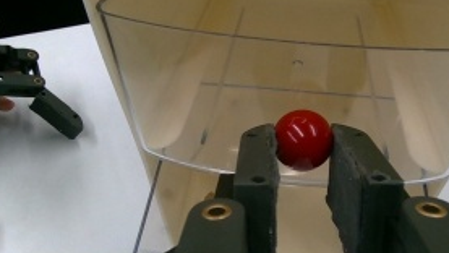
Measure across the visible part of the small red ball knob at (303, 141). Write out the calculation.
True size ≈ 1.9 cm
Edges: (303, 109), (303, 171)
Apparent size = 171 − 109 = 62 px
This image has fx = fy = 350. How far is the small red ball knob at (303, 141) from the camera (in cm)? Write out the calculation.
Distance from the camera = focal length × true size ÷ apparent size = 350 × 1.9 ÷ 62 = 10.7 cm
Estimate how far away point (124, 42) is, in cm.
11.0
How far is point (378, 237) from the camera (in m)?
0.077
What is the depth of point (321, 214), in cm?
22.8
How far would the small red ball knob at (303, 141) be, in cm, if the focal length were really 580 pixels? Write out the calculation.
Distance from the camera = focal length × true size ÷ apparent size = 580 × 1.9 ÷ 62 = 17.8 cm
